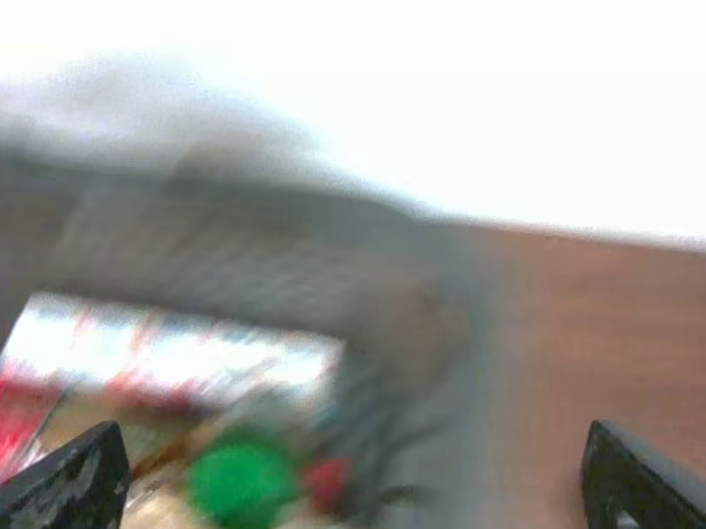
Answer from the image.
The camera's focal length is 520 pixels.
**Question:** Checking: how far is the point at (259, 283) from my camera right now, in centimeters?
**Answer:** It's about 50.4 cm away.

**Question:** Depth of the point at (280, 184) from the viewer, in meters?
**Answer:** It's 0.559 m away.

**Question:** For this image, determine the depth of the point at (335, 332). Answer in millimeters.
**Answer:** 499 mm or so.

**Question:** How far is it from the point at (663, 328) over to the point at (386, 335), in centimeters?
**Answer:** Close to 25.9 cm.

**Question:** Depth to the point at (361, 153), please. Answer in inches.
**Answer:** Around 20.2 in.

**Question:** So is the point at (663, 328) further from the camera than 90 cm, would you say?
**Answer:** no

